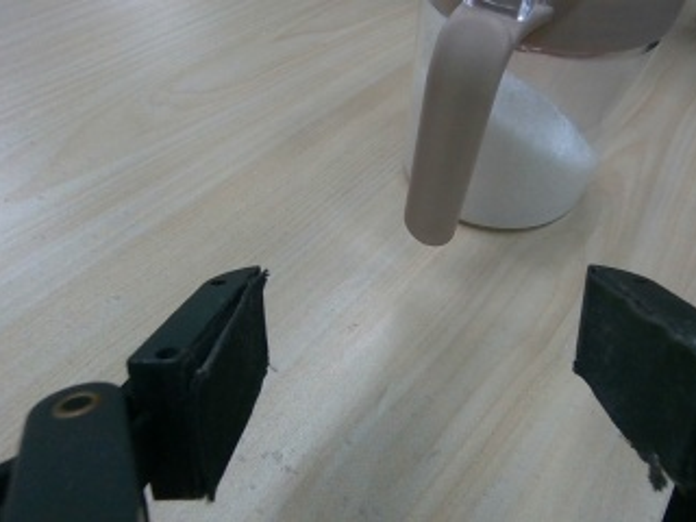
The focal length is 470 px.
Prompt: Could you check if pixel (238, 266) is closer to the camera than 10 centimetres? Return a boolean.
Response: false

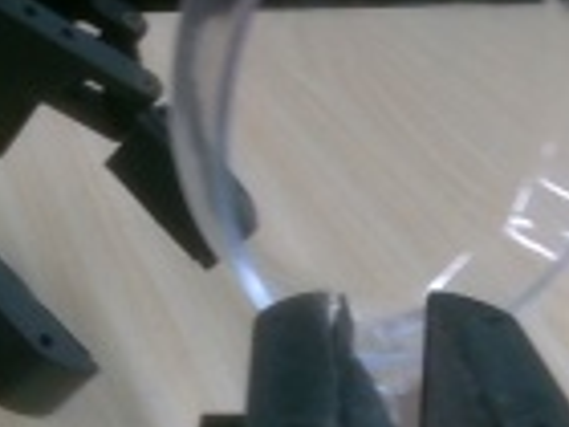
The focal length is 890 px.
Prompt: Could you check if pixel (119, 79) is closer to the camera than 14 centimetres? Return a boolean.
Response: false

